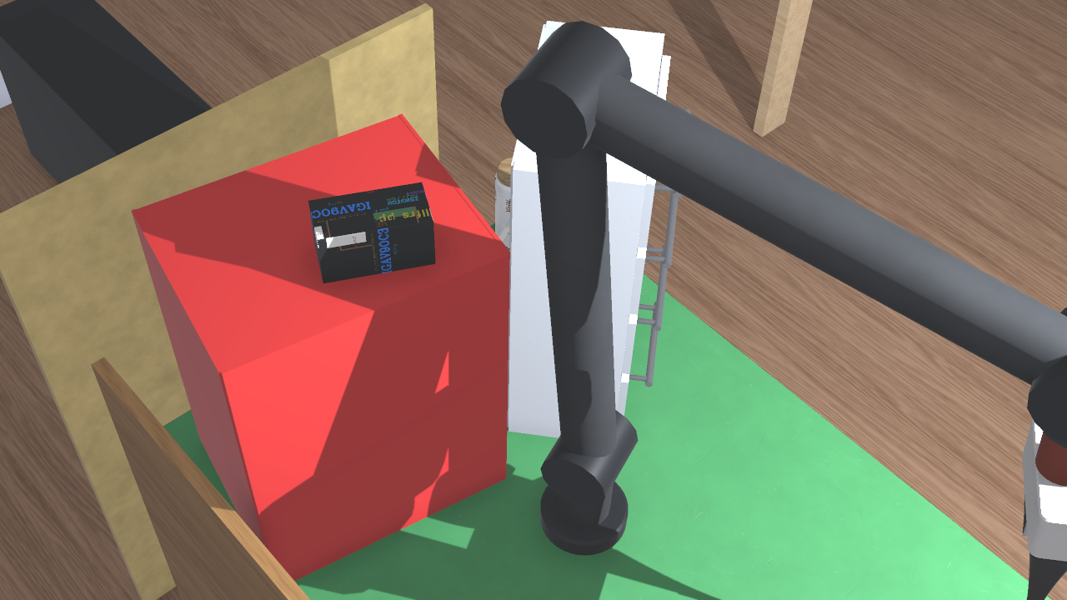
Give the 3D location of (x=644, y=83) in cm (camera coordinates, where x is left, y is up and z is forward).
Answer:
(-14.1, 27.4, 162.2)

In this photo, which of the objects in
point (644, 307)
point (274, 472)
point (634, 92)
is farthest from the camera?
point (644, 307)

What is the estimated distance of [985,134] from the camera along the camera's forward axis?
3.81m

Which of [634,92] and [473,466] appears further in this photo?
[473,466]

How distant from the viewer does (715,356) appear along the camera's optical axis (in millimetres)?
2022

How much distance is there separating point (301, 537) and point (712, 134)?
81.0cm

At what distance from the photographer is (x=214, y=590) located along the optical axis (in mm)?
1910

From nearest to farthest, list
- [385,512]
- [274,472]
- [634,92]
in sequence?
[634,92] → [274,472] → [385,512]

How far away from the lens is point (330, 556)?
68.98 inches

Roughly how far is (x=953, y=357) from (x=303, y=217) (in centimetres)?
219.2

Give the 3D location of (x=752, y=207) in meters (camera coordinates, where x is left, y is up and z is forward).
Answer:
(-0.208, 0.088, 1.216)

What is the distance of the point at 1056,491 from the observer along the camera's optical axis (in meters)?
1.28

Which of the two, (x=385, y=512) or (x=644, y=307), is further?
(x=644, y=307)

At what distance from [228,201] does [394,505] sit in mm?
483

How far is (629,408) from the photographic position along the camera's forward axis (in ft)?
6.40

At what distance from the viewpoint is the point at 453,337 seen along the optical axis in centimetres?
155.4

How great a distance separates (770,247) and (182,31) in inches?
77.42

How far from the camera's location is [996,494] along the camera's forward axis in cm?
298.3

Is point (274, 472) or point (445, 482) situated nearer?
point (274, 472)

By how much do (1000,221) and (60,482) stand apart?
100.60 inches

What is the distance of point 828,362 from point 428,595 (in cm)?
174.9

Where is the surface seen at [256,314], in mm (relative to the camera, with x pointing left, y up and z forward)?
(310, -16, 1431)

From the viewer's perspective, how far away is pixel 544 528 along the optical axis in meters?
1.79
